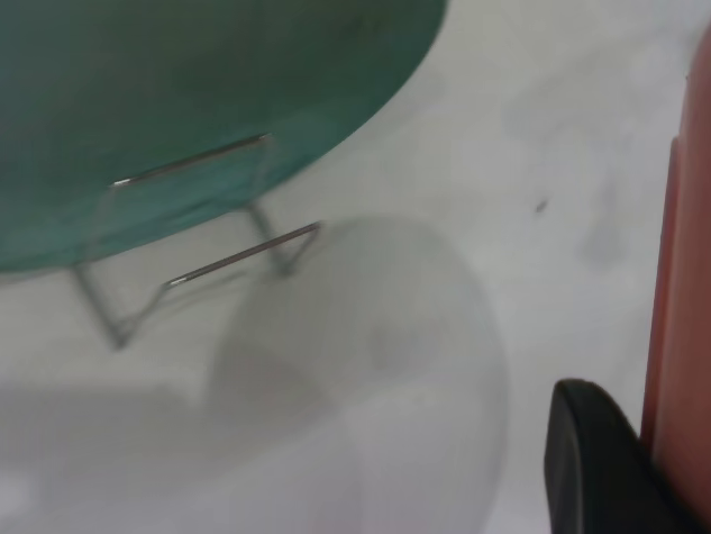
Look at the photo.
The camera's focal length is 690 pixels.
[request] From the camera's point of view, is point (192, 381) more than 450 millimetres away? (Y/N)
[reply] N.
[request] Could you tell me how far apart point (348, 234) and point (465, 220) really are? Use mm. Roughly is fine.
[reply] 68 millimetres.
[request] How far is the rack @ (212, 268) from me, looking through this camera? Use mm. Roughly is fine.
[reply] 322 millimetres.
